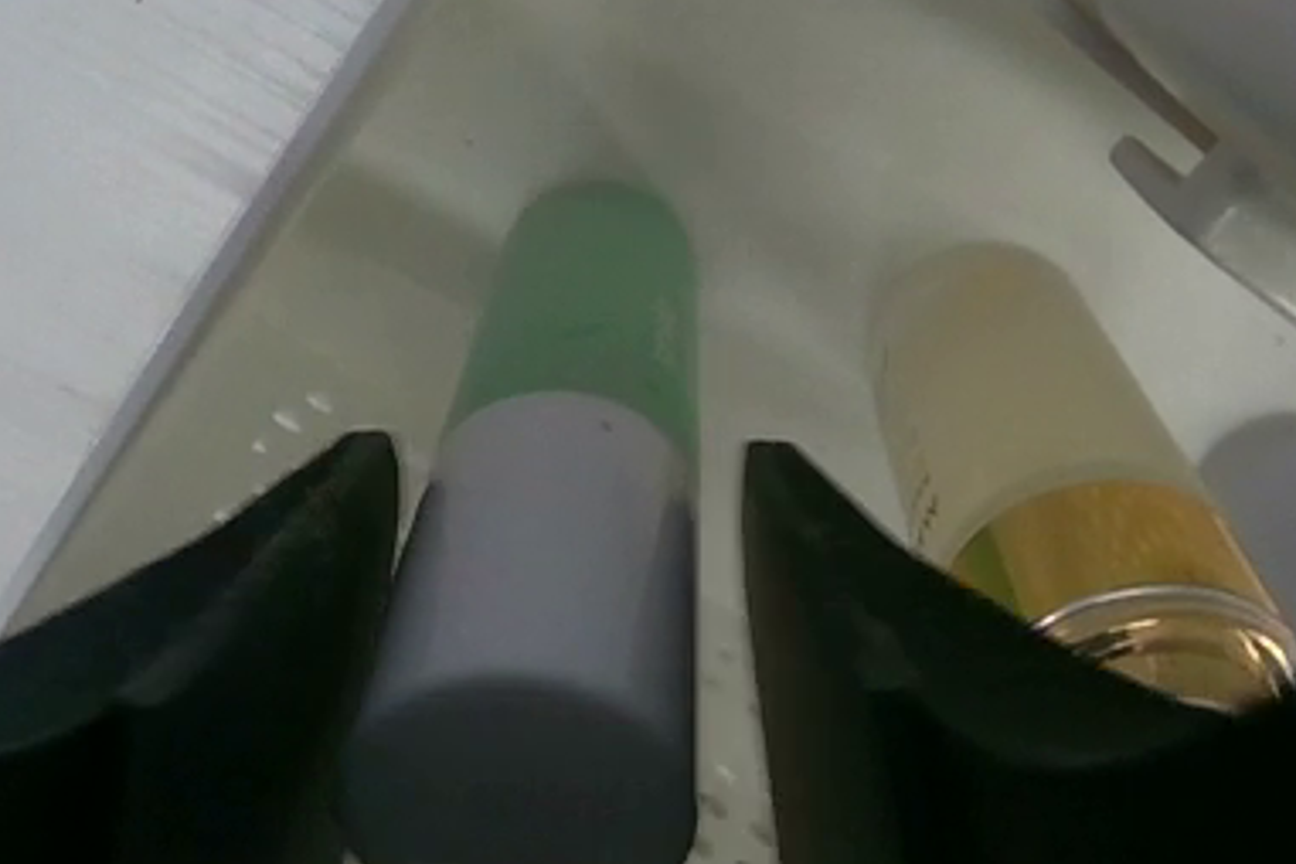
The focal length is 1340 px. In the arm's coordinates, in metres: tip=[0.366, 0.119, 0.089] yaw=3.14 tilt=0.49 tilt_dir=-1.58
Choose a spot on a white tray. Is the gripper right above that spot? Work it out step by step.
White tray: at (379, 35)
Going straight down, the gripper lands at: (570, 461)
Error right in the image ≈ -0.031 m
Error up in the image ≈ 0.035 m
Image right, in the arm's axes = (cos(yaw), sin(yaw)) = (cos(3.14), sin(3.14)) = (-1.000, 0.002)
Image up, in the arm's axes = (-sin(yaw), cos(yaw)) = (-0.002, -1.000)
Move = error right · image right + error up · image up = -0.031 · (-1.000, 0.002) + 0.035 · (-0.002, -1.000) = (0.031, -0.035) m
Target = tip + move = (0.366, 0.119) + (0.031, -0.035) = (0.397, 0.084) m
Distance to move = √(0.031² + (-0.035)²) = 0.047 m
Lined up (within 0.02 m)? 0.047 ≥ 0.02, so no
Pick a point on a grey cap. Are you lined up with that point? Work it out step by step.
Grey cap: at (535, 648)
Going straight down, the gripper lands at: (570, 461)
Error right in the image ≈ -0.001 m
Error up in the image ≈ 0.008 m (measured parallel to the ground, though from here the point appears below the landing spot)
Image right, in the arm's axes = (cos(yaw), sin(yaw)) = (cos(3.14), sin(3.14)) = (-1.000, 0.002)
Image up, in the arm's axes = (-sin(yaw), cos(yaw)) = (-0.002, -1.000)
Move = error right · image right + error up · image up = -0.001 · (-1.000, 0.002) + 0.008 · (-0.002, -1.000) = (0.001, -0.008) m
Target = tip + move = (0.366, 0.119) + (0.001, -0.008) = (0.367, 0.111) m
Distance to move = √(0.001² + (-0.008)²) = 0.008 m
Lined up (within 0.02 m)? 0.008 < 0.02, so yes
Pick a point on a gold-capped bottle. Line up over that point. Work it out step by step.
Gold-capped bottle: at (1042, 460)
Going straight down, the gripper lands at: (570, 461)
Error right in the image ≈ 0.055 m
Error up in the image ≈ -0.003 m
Image right, in the arm's axes = (cos(yaw), sin(yaw)) = (cos(3.14), sin(3.14)) = (-1.000, 0.002)
Image up, in the arm's axes = (-sin(yaw), cos(yaw)) = (-0.002, -1.000)
Move = error right · image right + error up · image up = 0.055 · (-1.000, 0.002) + (-0.003) · (-0.002, -1.000) = (-0.055, 0.003) m
Target = tip + move = (0.366, 0.119) + (-0.055, 0.003) = (0.311, 0.122) m
Distance to move = √((-0.055)² + 0.003²) = 0.055 m
Lined up before moving (within 0.02 m)? 0.055 ≥ 0.02, so no
